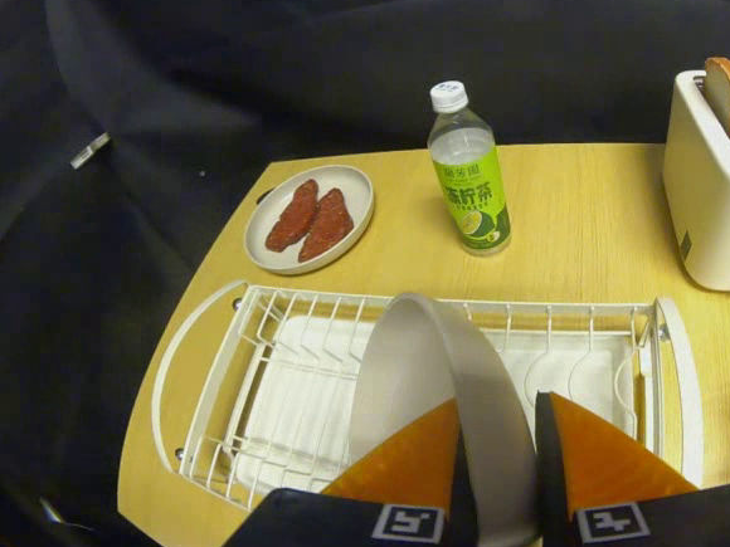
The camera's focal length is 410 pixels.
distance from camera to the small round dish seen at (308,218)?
54.0 cm
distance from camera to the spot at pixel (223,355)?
39.0 cm
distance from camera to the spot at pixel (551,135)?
53.6 cm
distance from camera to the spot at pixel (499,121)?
54.4 cm
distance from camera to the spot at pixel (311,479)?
34.0 cm
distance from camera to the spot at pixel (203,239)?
94.6 cm
